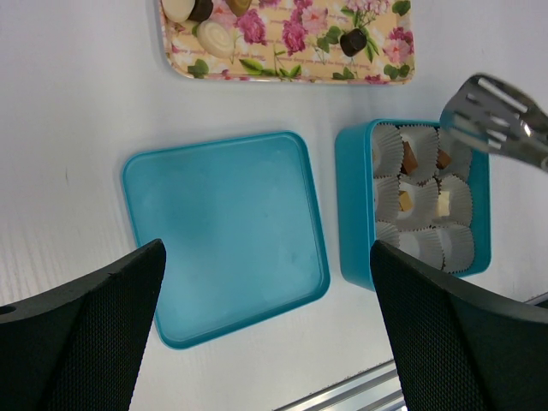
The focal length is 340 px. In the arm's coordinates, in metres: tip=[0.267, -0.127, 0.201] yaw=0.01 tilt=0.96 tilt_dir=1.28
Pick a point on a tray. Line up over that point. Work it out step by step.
Tray: at (286, 38)
Going straight down, the gripper lands at: (192, 230)
Error right in the picture ≈ 0.094 m
Error up in the picture ≈ 0.200 m
Picture right, in the arm's axes = (cos(yaw), sin(yaw)) = (cos(0.01), sin(0.01)) = (1.000, 0.010)
Picture up, in the arm's axes = (-sin(yaw), cos(yaw)) = (-0.010, 1.000)
Move = error right × picture right + error up × picture up = 0.094 × (1.000, 0.010) + 0.200 × (-0.010, 1.000) = (0.092, 0.201) m
New position = tip + move = (0.267, -0.127) + (0.092, 0.201) = (0.359, 0.074) m
Length of the move = √(0.092² + 0.201²) = 0.221 m
Lined up already (within 0.02 m)? 0.221 ≥ 0.02, so no
